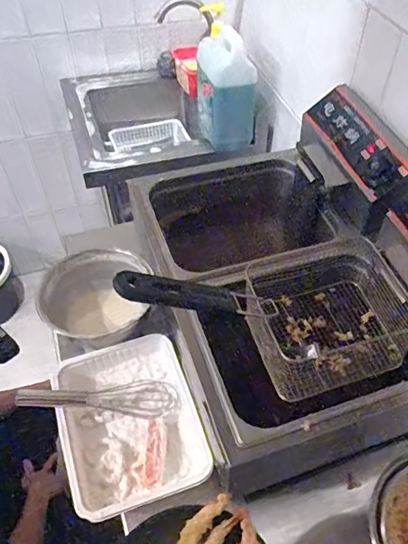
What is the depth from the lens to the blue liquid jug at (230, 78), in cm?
114.6
